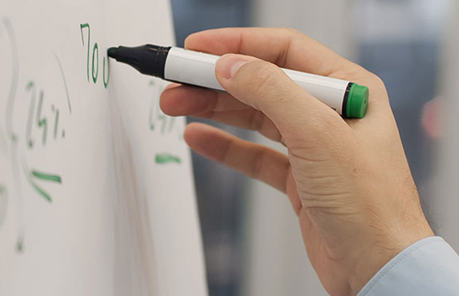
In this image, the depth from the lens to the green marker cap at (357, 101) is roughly 33 centimeters.
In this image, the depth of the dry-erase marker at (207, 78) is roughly 34 centimeters.
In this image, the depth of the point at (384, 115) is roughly 34 centimeters.
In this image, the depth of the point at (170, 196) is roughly 39 centimeters.
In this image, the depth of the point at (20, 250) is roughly 26 centimeters.
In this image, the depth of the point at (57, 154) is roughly 28 centimeters.
